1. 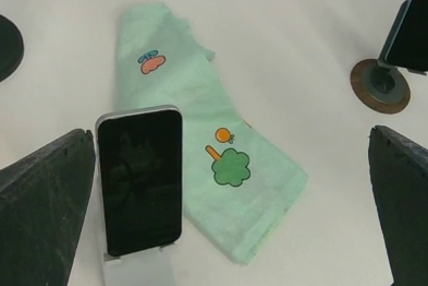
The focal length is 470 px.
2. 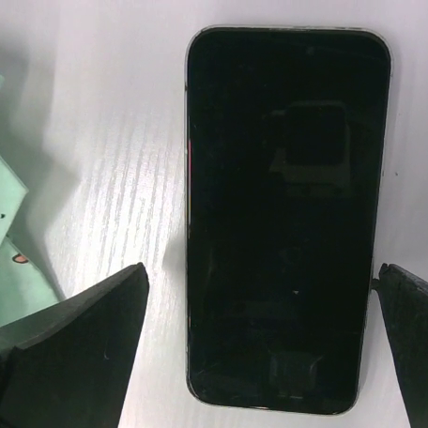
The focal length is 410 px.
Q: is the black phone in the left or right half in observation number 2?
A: Right
